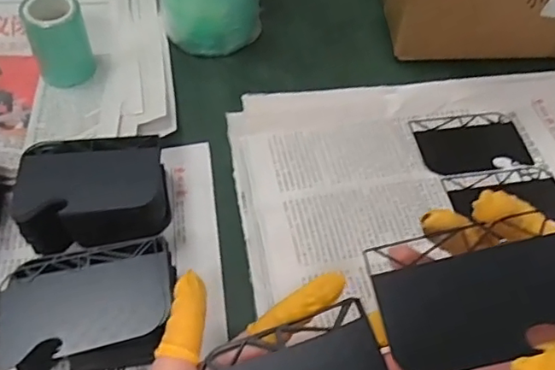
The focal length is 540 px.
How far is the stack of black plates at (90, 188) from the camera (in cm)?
34.1
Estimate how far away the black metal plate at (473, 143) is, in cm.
42.0
